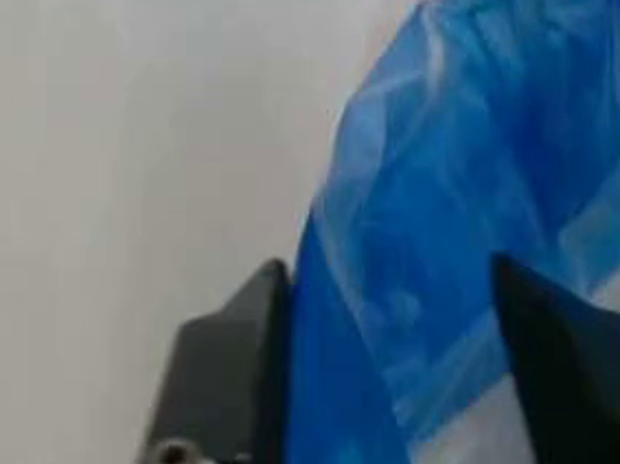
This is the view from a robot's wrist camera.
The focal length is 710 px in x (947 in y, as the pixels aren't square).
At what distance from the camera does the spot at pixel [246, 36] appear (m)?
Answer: Approximately 0.376 m.
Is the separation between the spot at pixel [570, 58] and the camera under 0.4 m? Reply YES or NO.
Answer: YES.
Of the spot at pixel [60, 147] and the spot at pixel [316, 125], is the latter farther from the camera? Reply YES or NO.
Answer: NO.
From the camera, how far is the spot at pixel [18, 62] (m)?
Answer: Approximately 0.496 m.
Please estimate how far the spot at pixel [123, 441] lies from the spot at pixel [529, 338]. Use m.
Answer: Approximately 0.386 m.
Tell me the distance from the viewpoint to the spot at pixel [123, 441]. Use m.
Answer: Approximately 0.461 m.
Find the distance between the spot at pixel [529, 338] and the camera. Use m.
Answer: Approximately 0.120 m.
